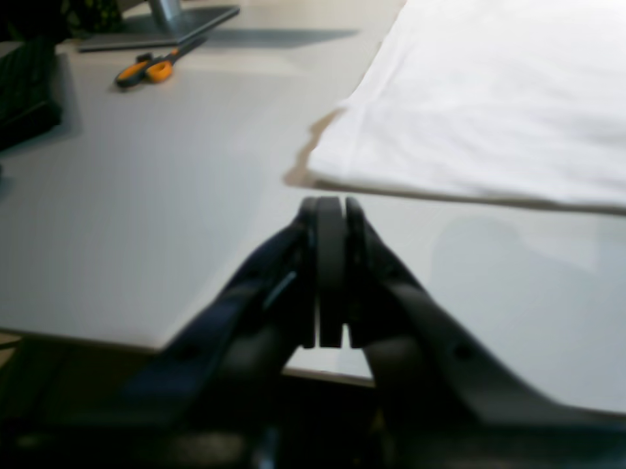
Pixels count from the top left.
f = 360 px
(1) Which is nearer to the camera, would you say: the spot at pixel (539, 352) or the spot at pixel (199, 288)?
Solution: The spot at pixel (539, 352)
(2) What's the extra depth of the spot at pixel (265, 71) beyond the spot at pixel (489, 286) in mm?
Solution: 282 mm
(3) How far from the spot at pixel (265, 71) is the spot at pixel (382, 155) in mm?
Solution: 276 mm
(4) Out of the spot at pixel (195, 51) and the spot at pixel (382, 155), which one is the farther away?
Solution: The spot at pixel (195, 51)
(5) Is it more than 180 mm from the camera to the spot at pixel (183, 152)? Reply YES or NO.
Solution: YES
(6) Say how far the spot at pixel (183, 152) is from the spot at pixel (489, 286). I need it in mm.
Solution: 294 mm
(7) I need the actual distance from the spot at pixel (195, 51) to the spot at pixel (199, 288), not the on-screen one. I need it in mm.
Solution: 519 mm
